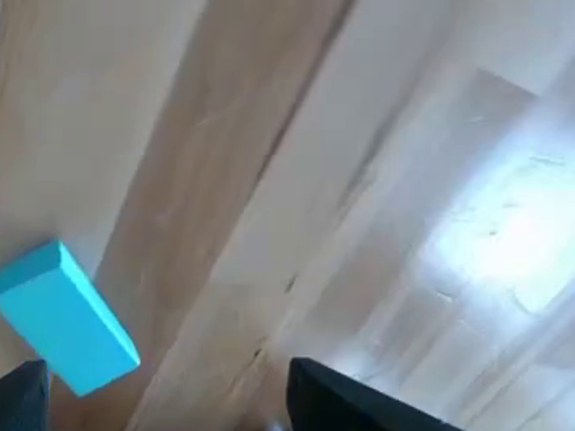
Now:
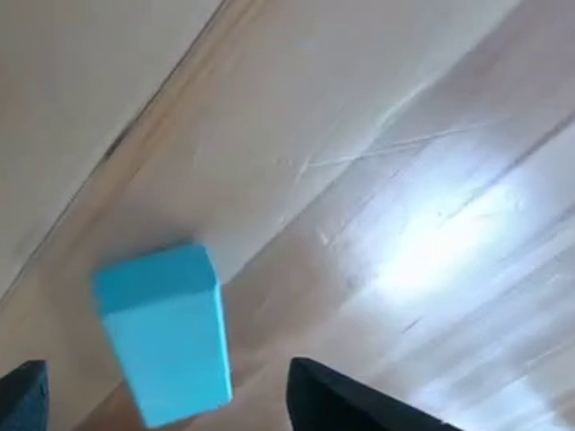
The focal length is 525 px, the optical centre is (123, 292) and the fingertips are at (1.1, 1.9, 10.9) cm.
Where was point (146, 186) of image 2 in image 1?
out of view
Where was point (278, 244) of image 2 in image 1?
[122, 231]
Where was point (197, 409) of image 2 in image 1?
[114, 375]
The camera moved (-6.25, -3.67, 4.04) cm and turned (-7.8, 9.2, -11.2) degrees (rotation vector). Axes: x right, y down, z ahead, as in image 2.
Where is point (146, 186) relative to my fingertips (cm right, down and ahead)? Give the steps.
In image 1: out of view, so can't triangulate
Depth ≈ 11.5 cm
Right of the camera = (x − centre x) × depth / focal length = (146 − 123) × 11.5 / 525 = 0.5 cm
Down from the camera = (y − centre y) × depth / focal length = (186 − 292) × 11.5 / 525 = -2.3 cm
From the fingertips = (right, down, depth) − fingertips = (0.5, -2.3, 11.5) − (1.1, 1.9, 10.9) = (-0.6, -4.2, 0.6) cm
Would the fingertips close on that exact spot? no
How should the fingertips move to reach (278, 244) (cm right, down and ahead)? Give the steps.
In image 1: (122, 231)
Lens distortion: small
Corrected for the turn = (122, 231) rotated by (7.8, -9.2, 11.2) degrees = (56, 149)
Shift in x = 56 − 278 = -222 px
Pixels from centre = 56 − 123 = -67 px
Depth = (focal length × move right − pixels from centre × move ahead) / shift = (525 × (-6.25) − (-67) × 4.04) / (-222) = (-3281.25 − (-270.68)) / (-222) = -3010.57 / (-222) = 13.6 cm
Right of the camera = (x − centre x) × depth / focal length = (278 − 123) × 13.6 / 525 = 4.0 cm
Down from the camera = (y − centre y) × depth / focal length = (244 − 292) × 13.6 / 525 = -1.2 cm
From the fingertips = (right, down, depth) − fingertips = (4.0, -1.2, 13.6) − (1.1, 1.9, 10.9) = (2.9, -3.1, 2.7) cm
Would the fingertips close on that exact spot? no
